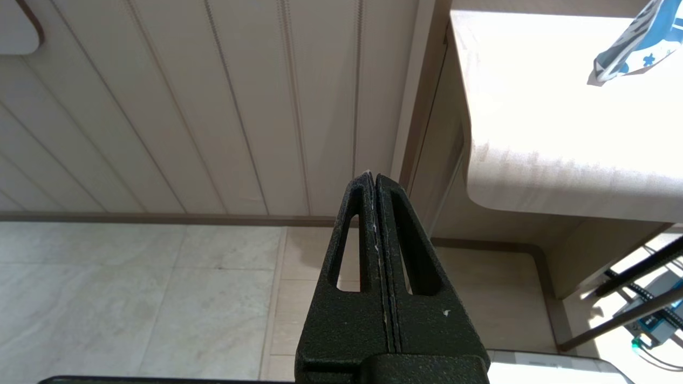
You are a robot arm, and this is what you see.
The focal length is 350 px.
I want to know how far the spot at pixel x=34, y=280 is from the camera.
110.6 centimetres
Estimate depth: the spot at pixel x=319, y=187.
102.9 centimetres
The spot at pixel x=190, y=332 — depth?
98.8 centimetres
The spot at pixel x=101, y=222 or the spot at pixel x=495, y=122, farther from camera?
The spot at pixel x=101, y=222
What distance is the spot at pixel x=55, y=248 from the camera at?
117.0 centimetres
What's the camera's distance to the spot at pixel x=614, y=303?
101.6 centimetres
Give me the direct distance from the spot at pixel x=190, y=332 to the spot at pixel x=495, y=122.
101.7 centimetres
